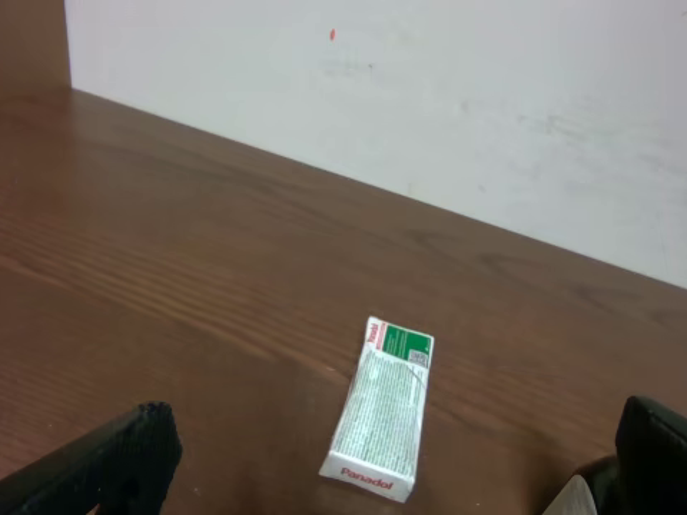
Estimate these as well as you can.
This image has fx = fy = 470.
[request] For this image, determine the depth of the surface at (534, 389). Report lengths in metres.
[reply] 0.356
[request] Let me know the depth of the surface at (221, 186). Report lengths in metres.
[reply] 0.533
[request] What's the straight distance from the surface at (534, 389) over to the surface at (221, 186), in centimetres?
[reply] 38.4
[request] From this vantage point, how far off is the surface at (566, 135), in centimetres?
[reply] 51.9
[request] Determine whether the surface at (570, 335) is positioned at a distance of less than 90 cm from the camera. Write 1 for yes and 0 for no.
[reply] 1
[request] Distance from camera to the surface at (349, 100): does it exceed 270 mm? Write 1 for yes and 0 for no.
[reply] 1
